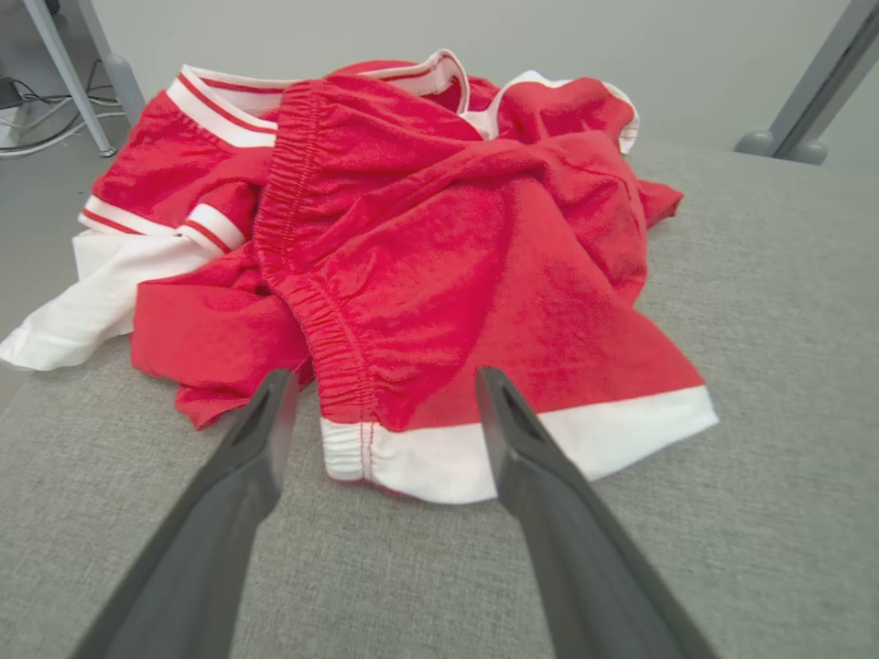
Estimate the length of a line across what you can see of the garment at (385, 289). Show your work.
Actual size ~ 21.8 cm
Edge pixels: (138, 293), (641, 286)
Apparent size = sqrt((641 - 138)**2 + (293 - 286)**2) = 503 px
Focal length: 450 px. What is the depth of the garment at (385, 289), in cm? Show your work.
Depth = focal length * actual size / apparent size = 450 * 21.8 / 503 = 19.5 cm
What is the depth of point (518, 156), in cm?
16.1
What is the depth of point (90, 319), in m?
0.201
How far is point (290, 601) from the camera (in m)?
0.150
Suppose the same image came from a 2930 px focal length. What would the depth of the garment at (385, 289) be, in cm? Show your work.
Depth = focal length * actual size / apparent size = 2930 * 21.8 / 503 = 127.0 cm
